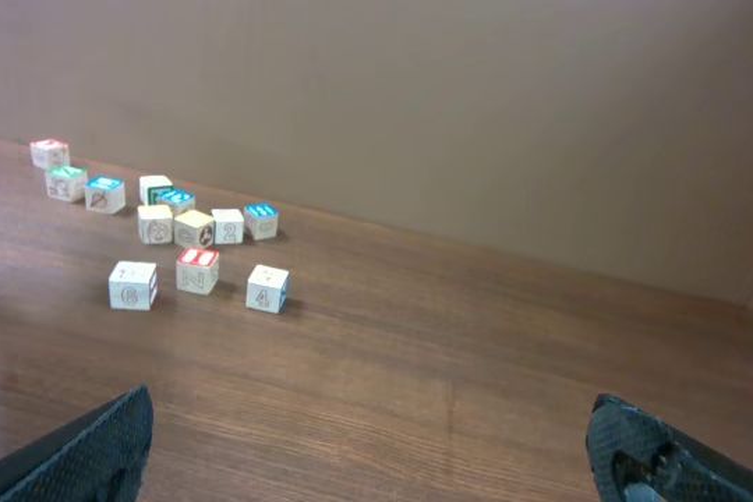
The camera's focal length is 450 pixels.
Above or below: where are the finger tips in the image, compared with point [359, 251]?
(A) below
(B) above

(A) below

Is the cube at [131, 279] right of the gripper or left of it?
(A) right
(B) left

(B) left

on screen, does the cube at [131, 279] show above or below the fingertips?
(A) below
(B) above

(B) above

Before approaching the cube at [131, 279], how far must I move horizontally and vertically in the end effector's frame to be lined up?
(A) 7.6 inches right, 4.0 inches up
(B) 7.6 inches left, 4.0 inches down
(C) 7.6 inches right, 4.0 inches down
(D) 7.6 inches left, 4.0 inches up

(B) 7.6 inches left, 4.0 inches down

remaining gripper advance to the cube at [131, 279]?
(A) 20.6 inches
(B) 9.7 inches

(B) 9.7 inches

